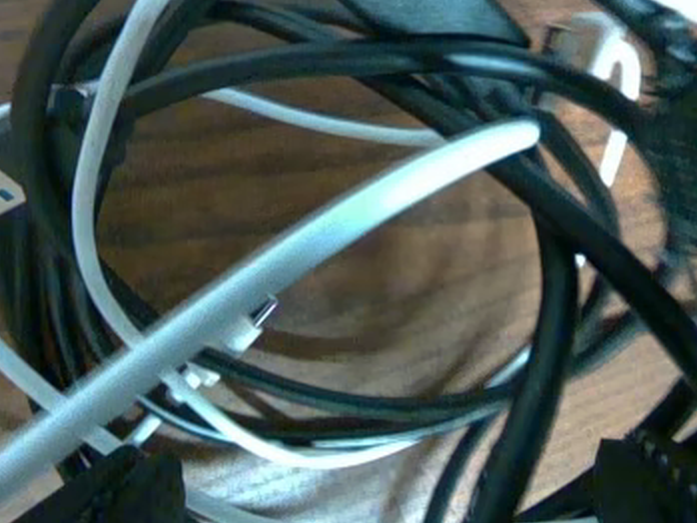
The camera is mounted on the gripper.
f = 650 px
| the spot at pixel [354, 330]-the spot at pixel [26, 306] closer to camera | spot at pixel [26, 306] |
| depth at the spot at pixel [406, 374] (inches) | 6.3 |
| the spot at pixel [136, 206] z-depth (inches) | 5.7 |
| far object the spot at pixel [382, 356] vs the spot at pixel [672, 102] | spot at pixel [382, 356] |
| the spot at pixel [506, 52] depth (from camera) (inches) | 3.3 |
